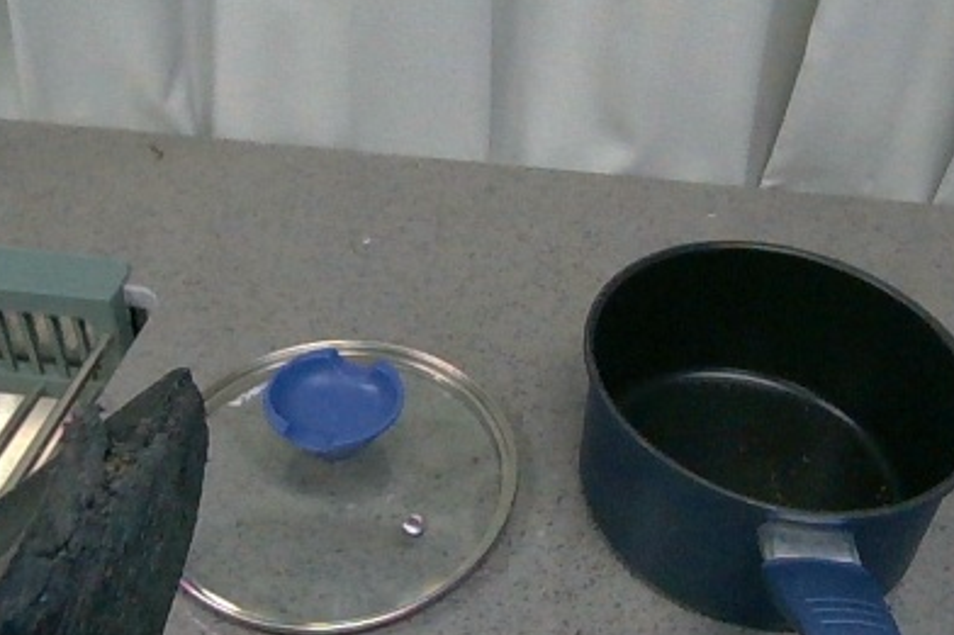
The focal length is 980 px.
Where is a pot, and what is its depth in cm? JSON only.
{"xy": [787, 414], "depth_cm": 50.4}
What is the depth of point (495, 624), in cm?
39.9
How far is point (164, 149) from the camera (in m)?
0.706
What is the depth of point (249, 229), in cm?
62.8
